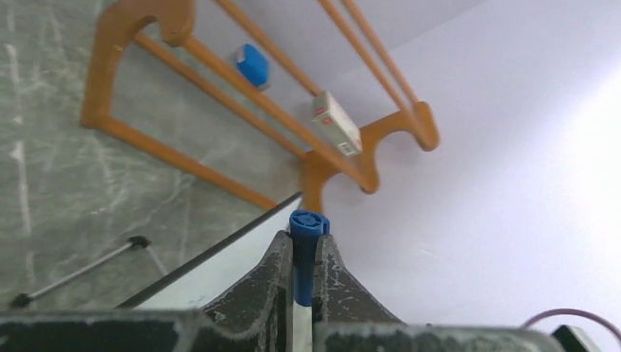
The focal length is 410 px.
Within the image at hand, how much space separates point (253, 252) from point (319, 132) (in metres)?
0.36

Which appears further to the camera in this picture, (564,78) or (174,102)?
(564,78)

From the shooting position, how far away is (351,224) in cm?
92.7

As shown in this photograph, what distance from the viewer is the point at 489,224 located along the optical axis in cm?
78.7

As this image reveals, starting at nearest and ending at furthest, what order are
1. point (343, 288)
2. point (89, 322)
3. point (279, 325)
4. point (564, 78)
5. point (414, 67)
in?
point (89, 322), point (279, 325), point (343, 288), point (564, 78), point (414, 67)

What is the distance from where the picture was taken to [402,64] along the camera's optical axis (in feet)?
3.03

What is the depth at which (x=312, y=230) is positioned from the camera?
13.5cm

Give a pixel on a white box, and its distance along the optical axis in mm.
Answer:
(336, 123), 670 mm

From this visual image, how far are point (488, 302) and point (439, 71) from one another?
0.49 metres

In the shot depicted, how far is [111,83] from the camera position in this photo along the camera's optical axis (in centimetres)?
49.4

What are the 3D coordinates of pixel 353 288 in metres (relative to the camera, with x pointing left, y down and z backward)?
(-0.010, 0.026, -0.092)

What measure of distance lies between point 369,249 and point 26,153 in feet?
2.17

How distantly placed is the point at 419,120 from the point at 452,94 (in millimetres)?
161

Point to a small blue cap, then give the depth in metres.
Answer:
(308, 224), 0.137 metres

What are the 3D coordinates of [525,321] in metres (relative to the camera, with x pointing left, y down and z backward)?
(-0.400, 0.270, -0.732)

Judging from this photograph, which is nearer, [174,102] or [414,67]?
[174,102]

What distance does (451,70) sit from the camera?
2.846 ft

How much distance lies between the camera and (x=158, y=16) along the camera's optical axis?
1.524ft

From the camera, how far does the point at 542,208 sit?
746 mm
